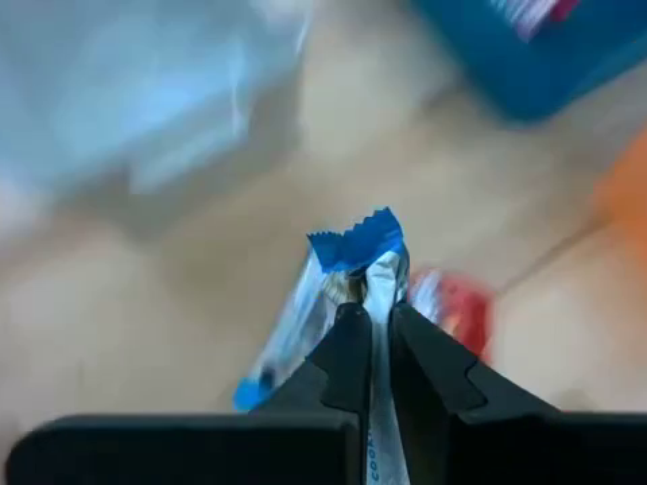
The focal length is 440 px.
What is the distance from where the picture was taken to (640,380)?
0.709ft

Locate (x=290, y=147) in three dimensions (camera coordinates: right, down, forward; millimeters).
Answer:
(-19, -54, 251)

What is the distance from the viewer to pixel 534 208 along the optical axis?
245mm

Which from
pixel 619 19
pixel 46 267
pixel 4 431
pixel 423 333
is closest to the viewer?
pixel 423 333

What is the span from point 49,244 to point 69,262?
0.053 feet

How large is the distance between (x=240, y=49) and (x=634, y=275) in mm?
266

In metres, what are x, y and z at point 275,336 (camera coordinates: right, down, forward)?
(-0.024, 0.047, 0.219)

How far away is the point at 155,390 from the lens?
0.220m

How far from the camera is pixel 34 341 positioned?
0.228m

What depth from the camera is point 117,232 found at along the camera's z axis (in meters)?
0.244

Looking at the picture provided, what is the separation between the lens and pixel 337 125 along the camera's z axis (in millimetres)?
262

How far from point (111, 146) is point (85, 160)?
1.6cm

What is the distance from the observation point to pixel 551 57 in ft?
0.894

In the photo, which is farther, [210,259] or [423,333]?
[210,259]

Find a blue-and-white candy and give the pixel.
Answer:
(359, 263)

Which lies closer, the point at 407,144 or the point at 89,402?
the point at 89,402

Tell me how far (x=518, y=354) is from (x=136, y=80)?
27.0 cm

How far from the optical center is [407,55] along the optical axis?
0.277 m
